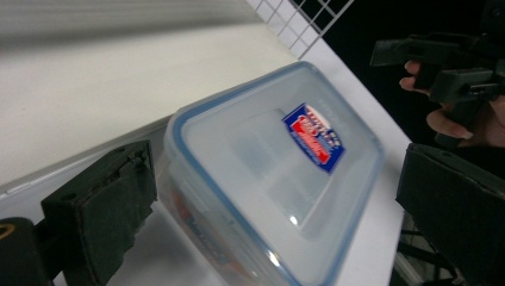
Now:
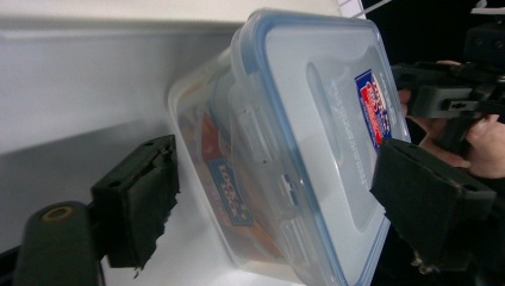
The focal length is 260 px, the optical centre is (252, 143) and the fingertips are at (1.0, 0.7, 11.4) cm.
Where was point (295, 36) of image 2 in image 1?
[211, 115]
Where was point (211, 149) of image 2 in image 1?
[183, 211]
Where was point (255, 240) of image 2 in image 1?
[238, 272]
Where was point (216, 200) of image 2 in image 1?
[202, 249]
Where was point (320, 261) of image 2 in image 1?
[270, 274]
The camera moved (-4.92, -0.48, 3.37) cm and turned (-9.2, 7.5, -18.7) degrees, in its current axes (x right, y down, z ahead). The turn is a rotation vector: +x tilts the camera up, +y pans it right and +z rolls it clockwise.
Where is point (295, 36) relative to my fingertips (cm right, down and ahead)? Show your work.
In image 1: (211, 115)
Lens distortion: small
Corrected for the turn = (211, 115) rotated by (9.2, -7.5, 18.7) degrees = (193, 53)
Shift in x = 193 - 295 = -102 px
Pixels from centre = 193 - 252 = -59 px
Depth = (focal length × move right - pixels from centre × move ahead) / shift = (260 × (-4.92) - (-59) × 3.37) / (-102) = (-1279.2 - (-198.83)) / (-102) = -1080.37 / (-102) = 10.6 cm
Right of the camera = (x - centre x) × depth / focal length = (295 - 252) × 10.6 / 260 = 1.8 cm
Down from the camera = (y - centre y) × depth / focal length = (36 - 143) × 10.6 / 260 = -4.4 cm
From the fingertips = (right, down, depth) - fingertips = (1.8, -4.4, 10.6) - (1.0, 0.7, 11.4) = (0.8, -5.1, -0.8) cm
Is that point where the fingertips would close? no
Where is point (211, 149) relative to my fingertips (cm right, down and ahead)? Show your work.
In image 1: (183, 211)
Lens distortion: small
Corrected for the turn = (183, 211) rotated by (9.2, -7.5, 18.7) degrees = (135, 139)
Shift in x = 135 - 211 = -76 px
Pixels from centre = 135 - 252 = -117 px
Depth = (focal length × move right - pixels from centre × move ahead) / shift = (260 × (-4.92) - (-117) × 3.37) / (-76) = (-1279.2 - (-394.29)) / (-76) = -884.91 / (-76) = 11.6 cm
Right of the camera = (x - centre x) × depth / focal length = (211 - 252) × 11.6 / 260 = -1.8 cm
Down from the camera = (y - centre y) × depth / focal length = (149 - 143) × 11.6 / 260 = 0.3 cm
From the fingertips = (right, down, depth) - fingertips = (-1.8, 0.3, 11.6) - (1.0, 0.7, 11.4) = (-2.8, -0.4, 0.2) cm
Is that point where the fingertips would close? maybe
